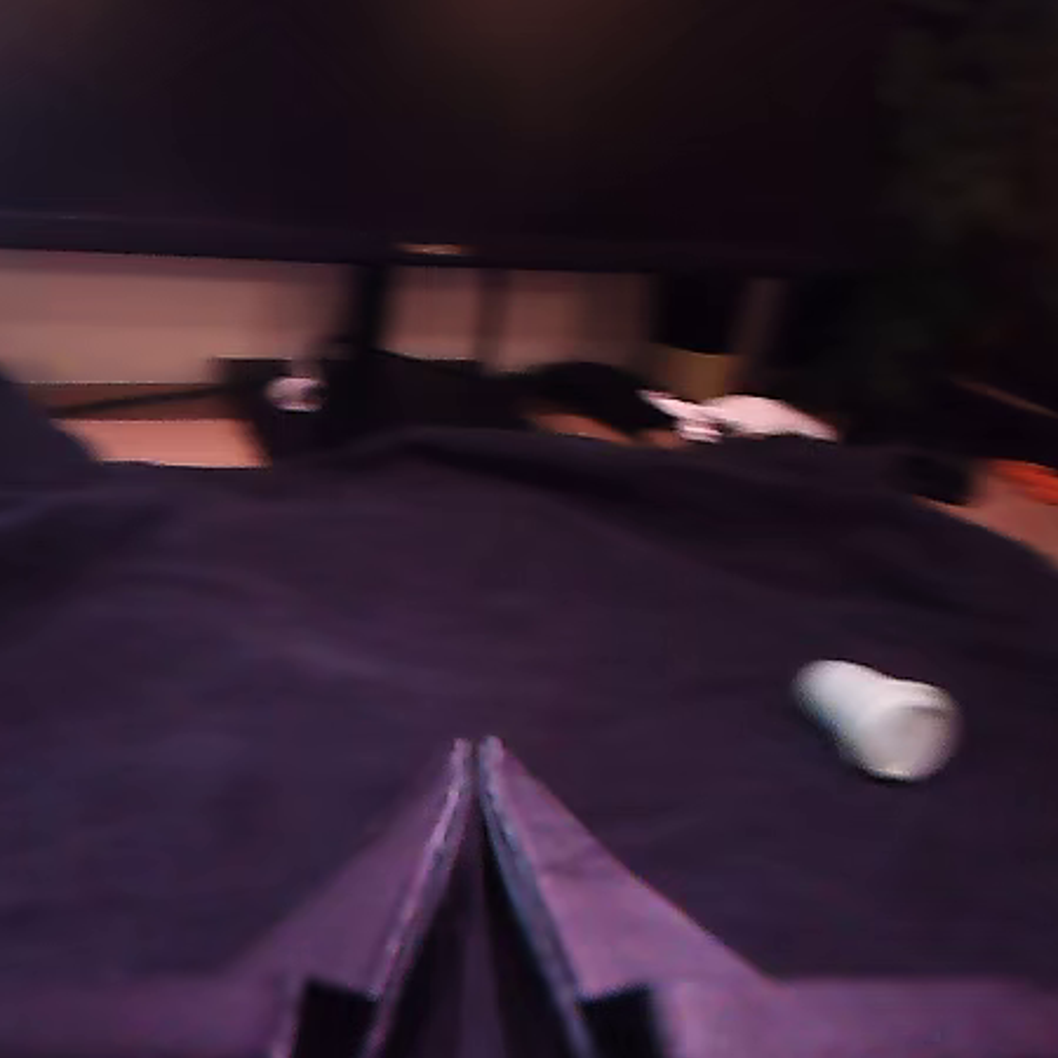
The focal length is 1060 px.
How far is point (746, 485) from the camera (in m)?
0.51
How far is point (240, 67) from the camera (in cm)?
51.2
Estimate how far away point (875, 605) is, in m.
0.47
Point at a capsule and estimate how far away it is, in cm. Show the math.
Pixel: (875, 718)
Edge pixels: (860, 769), (886, 676)
Size in pixels = √((886 - 860)² + (769 - 676)²) = 97 px
Physical size ≈ 3.3 cm
Depth = focal length × physical size / size in pixels = 1060 × 3.3 / 97 = 36.1 cm
